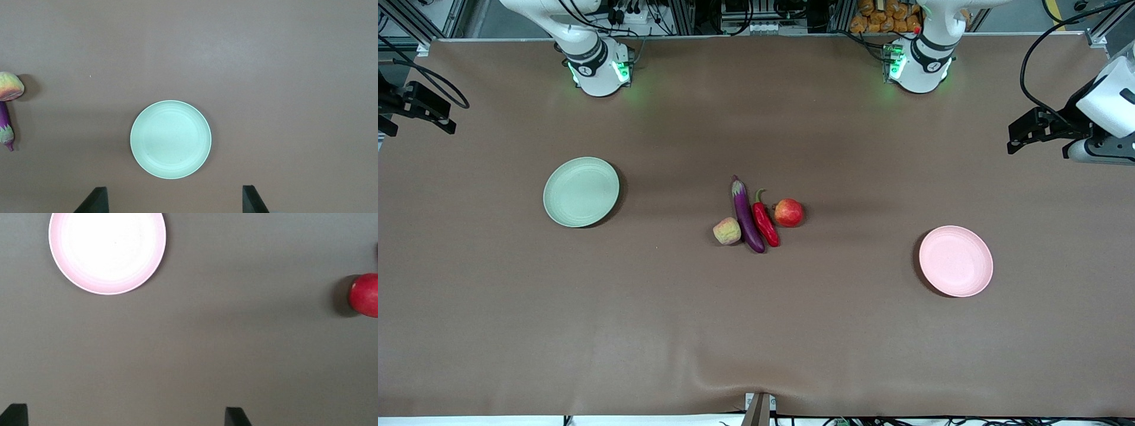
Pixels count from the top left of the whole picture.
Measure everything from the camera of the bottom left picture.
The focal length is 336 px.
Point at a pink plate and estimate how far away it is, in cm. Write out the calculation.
Pixel: (107, 234)
Edges: (48, 234), (166, 234)
Apparent size = 166 - 48 = 118 px
Physical size: about 19.8 cm
Distance = focal length * physical size / apparent size = 336 * 19.8 / 118 = 56.4 cm
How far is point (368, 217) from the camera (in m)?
0.585
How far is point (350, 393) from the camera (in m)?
0.638
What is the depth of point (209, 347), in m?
0.621
